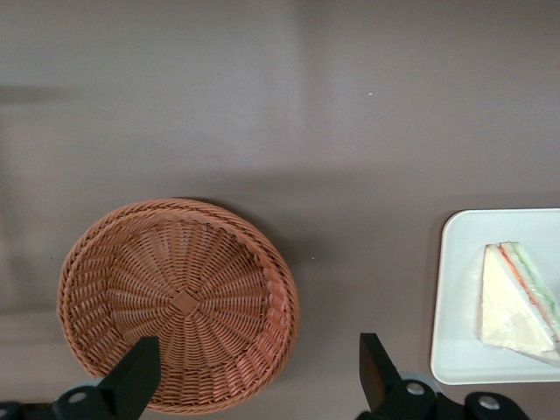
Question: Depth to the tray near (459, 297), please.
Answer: 479 mm.

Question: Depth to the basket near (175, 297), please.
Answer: 462 mm.

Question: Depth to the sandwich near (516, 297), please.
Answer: 420 mm.

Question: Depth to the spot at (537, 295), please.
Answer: 419 mm.

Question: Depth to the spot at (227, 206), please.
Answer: 447 mm.

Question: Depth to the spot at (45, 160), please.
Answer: 431 mm.

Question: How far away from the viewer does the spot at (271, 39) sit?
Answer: Close to 404 mm.

